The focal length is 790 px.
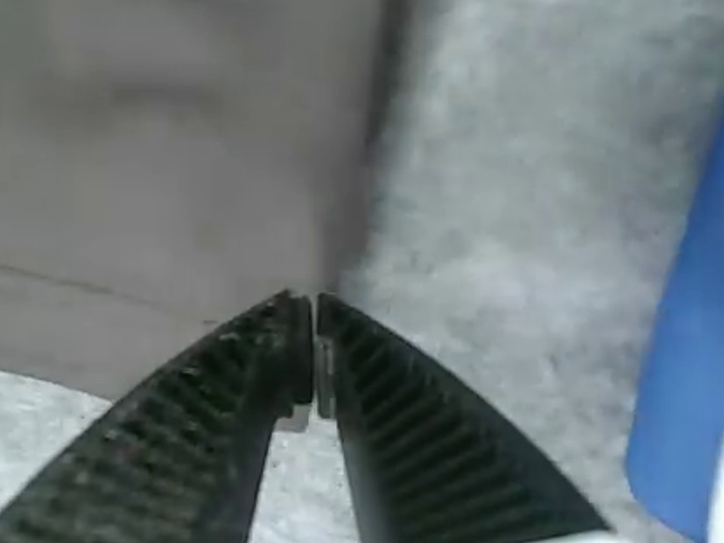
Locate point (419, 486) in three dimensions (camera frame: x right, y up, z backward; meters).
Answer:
(0.007, -0.024, -0.093)

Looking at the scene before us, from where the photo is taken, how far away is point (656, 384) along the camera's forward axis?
132 mm

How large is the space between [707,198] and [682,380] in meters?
0.029

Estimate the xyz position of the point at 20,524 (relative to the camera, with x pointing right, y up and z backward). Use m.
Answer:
(-0.035, -0.026, -0.084)

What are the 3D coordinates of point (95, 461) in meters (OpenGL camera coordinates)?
(-0.031, -0.022, -0.093)

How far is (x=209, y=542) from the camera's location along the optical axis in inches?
3.51

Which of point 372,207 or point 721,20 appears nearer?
point 721,20

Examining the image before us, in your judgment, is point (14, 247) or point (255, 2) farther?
point (14, 247)

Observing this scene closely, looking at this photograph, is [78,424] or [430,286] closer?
[430,286]

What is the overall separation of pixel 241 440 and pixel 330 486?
80 millimetres

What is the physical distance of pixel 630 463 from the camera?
0.143 meters

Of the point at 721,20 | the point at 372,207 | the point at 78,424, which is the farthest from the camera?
the point at 78,424

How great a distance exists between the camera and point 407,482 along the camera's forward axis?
9.4 cm

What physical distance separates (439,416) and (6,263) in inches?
3.38

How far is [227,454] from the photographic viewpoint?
9.6cm

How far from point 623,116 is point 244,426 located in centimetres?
7.0

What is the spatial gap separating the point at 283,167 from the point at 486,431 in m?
0.052

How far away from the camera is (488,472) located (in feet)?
0.307

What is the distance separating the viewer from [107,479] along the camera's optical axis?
91 millimetres

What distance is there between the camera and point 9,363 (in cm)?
15.6

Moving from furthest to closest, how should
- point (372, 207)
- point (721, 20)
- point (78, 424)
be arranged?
point (78, 424) > point (372, 207) > point (721, 20)

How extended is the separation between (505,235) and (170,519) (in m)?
0.071

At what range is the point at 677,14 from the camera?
107mm
